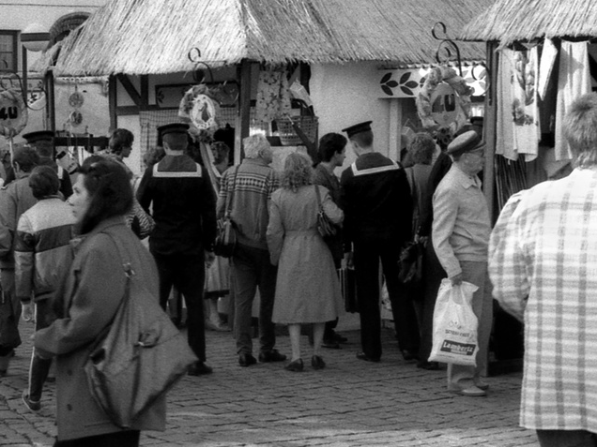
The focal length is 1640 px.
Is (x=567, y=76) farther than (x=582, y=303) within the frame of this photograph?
Yes

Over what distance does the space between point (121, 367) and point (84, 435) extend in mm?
302

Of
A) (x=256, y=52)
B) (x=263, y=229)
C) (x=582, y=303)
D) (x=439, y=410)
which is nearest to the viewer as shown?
(x=582, y=303)

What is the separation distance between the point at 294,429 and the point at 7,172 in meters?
11.5

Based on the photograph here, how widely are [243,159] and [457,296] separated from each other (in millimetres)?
2526

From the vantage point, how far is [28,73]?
83.1 ft

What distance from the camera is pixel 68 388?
6.12 meters

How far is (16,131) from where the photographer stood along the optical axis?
80.6 ft

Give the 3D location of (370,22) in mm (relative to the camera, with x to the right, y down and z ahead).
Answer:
(736, -2075, 16955)

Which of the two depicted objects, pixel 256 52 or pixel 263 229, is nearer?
pixel 263 229

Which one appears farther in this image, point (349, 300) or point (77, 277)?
point (349, 300)

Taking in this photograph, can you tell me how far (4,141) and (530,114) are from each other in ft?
43.3

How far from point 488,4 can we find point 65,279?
1334cm

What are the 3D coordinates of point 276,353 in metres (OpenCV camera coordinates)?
(-0.18, 1.05, 13.24)

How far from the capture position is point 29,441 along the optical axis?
9.61 meters

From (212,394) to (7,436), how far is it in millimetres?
2069

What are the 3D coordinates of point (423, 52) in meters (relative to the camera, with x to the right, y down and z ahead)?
(1.30, -1.79, 17.19)

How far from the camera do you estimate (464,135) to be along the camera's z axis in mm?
11932

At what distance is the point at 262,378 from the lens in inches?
483

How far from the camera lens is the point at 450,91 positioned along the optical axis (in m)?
15.9

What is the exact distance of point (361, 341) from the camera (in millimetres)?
13211

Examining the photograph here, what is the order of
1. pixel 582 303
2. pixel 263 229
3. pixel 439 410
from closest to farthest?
1. pixel 582 303
2. pixel 439 410
3. pixel 263 229

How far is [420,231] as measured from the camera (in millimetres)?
12689
